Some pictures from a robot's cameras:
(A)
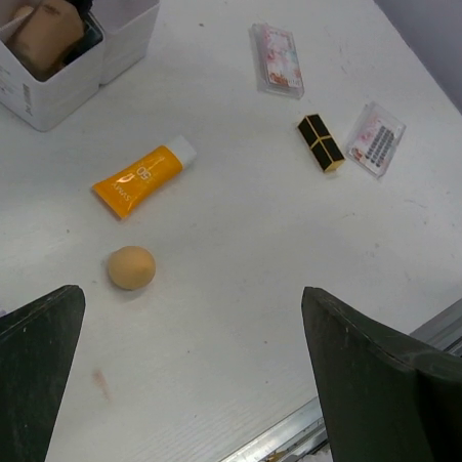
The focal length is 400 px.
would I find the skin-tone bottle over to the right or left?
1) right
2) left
2)
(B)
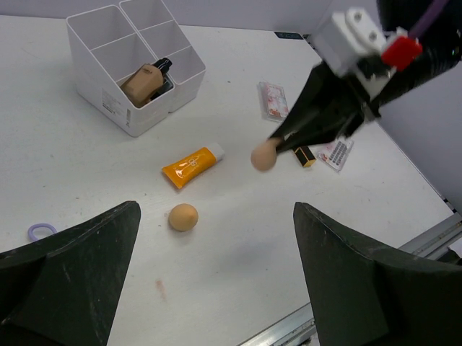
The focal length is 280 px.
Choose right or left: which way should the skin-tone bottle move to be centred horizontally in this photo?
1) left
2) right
2)
